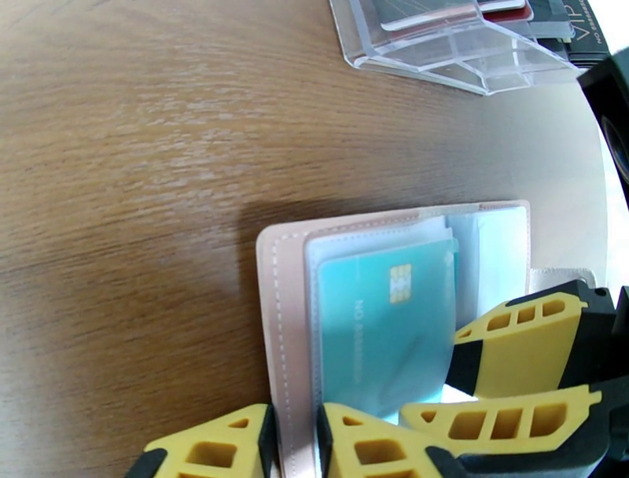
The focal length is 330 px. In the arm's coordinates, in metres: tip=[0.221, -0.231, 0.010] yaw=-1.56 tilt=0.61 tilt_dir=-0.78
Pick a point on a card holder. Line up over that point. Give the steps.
Card holder: pixel (279, 314)
Spot straight below the gripper: (306, 410)
Offset right in the picture ≈ -0.009 m
Offset up in the picture ≈ 0.032 m
Picture right, in the arm's axes = (cos(yaw), sin(yaw)) = (cos(-1.56), sin(-1.56)) = (0.011, -1.000)
Picture up, in the arm's axes = (-sin(yaw), cos(yaw)) = (1.000, 0.011)
Move = offset right × picture right + offset up × picture up = -0.009 × (0.011, -1.000) + 0.032 × (1.000, 0.011) = (0.032, 0.009) m
Target = tip + move = (0.221, -0.231) + (0.032, 0.009) = (0.253, -0.222) m
Length of the move = √(0.032² + 0.009²) = 0.033 m
Lined up to begin with (within 0.02 m)? 0.033 ≥ 0.02, so no
